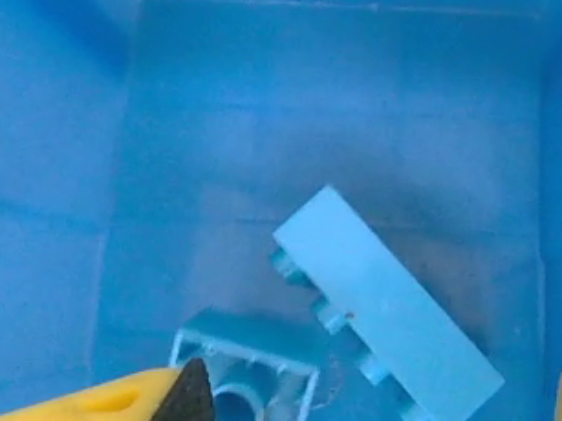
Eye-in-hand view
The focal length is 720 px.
Along the viewing direction, how far away is point (345, 136)? Use cm. Round it. Return JSON.
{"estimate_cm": 21}
Work out how far point (518, 374) is from the camera's viewpoint. Use cm. Round it. Return JSON.
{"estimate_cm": 19}
the depth at point (518, 332)? Use cm. Round it. Return JSON.
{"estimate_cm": 19}
From the camera's point of view, which is nearer: point (194, 32) or point (319, 209)? Return JSON.
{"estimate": "point (319, 209)"}
